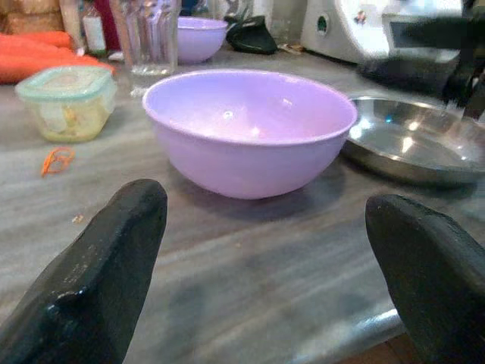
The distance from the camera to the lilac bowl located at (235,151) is 15.6cm.
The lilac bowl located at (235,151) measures 11.0cm across.
